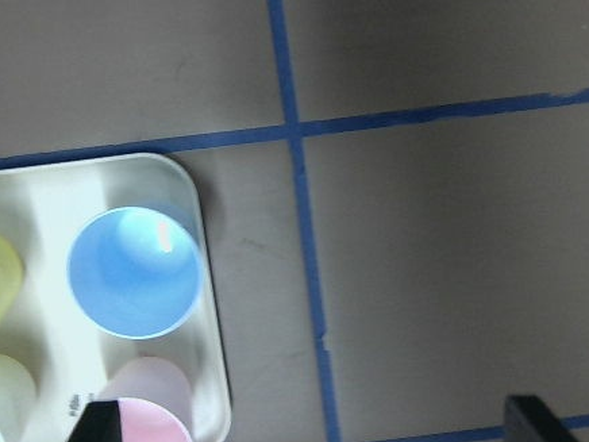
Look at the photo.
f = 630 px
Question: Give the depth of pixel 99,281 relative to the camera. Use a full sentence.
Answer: The camera's distance to pixel 99,281 comes out to 14.7 in.

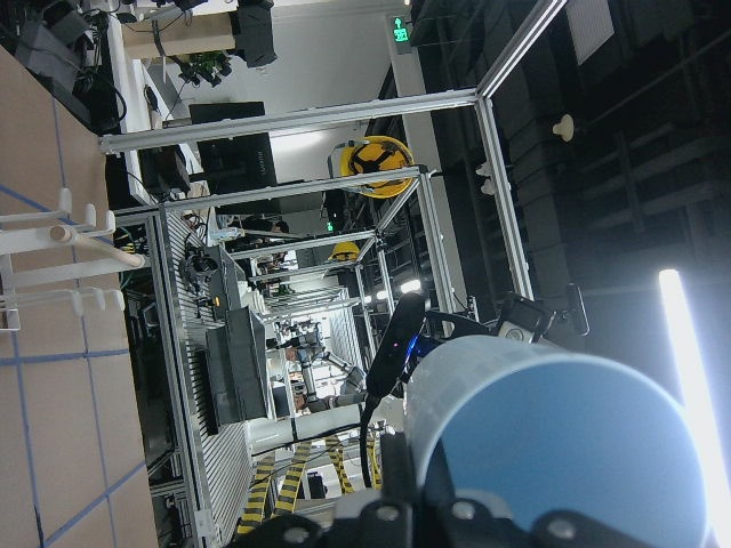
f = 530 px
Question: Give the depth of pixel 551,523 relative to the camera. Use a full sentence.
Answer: The camera's distance to pixel 551,523 comes out to 4.2 in.

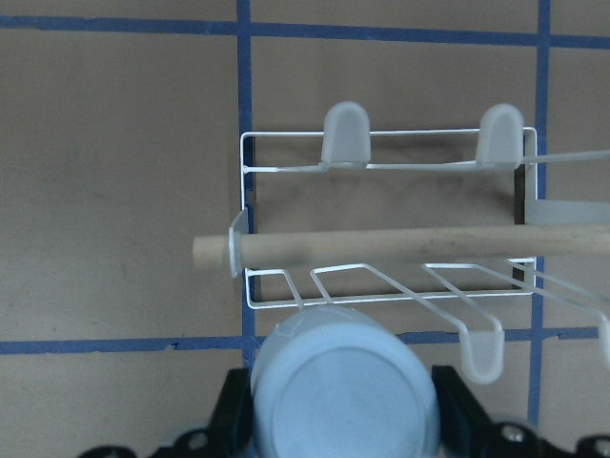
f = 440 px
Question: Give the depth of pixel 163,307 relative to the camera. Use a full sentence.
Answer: The camera's distance to pixel 163,307 comes out to 13.4 in.

